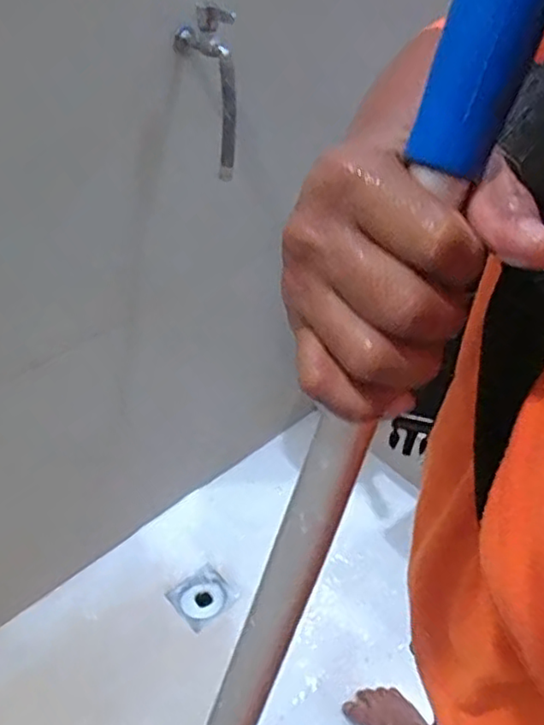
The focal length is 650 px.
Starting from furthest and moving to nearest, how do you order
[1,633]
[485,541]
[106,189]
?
[1,633] > [106,189] > [485,541]

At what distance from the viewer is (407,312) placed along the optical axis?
0.218m

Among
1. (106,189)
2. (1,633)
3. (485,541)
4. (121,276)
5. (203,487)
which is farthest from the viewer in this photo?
(203,487)

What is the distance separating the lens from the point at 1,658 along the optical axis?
4.205 ft

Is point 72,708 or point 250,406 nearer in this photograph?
point 72,708

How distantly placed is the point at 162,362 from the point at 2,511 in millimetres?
421

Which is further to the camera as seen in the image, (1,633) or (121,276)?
(1,633)

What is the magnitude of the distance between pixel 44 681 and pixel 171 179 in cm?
97.2

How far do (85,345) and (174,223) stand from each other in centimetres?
27.4

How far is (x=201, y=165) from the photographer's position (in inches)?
44.98

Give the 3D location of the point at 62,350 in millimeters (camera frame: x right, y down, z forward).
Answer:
(-371, -22, 1162)

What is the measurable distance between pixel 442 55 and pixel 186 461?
1.366 metres

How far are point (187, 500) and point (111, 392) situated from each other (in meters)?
0.359

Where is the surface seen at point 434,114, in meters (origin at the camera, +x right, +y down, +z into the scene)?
(0.057, -0.087, 0.229)

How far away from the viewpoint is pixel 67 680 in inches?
49.67

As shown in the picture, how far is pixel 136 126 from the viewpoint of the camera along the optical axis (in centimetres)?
100.2

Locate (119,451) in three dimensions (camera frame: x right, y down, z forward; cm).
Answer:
(-32.6, 19.1, 139.8)

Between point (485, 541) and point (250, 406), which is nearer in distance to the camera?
point (485, 541)

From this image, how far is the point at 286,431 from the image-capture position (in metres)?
1.632

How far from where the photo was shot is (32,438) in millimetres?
1244

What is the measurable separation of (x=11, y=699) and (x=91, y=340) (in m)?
0.692

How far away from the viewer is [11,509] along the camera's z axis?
1.279 meters

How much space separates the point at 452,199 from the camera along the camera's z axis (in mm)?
232
